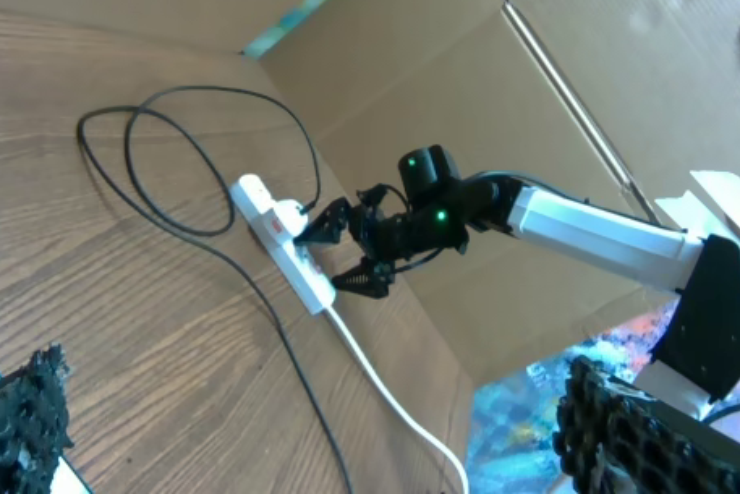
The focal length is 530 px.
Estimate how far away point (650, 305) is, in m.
0.94
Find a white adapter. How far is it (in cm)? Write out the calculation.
Position in the image: (277, 221)
Opposite edges: (247, 175), (333, 299)
Size in pixels = √((333 − 247)² + (299 − 175)²) = 151 px
Physical size ≈ 20.4 cm
Distance = focal length × physical size / size in pixels = 530 × 20.4 / 151 = 71.6 cm
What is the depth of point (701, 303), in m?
0.46
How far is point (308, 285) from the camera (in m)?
0.69
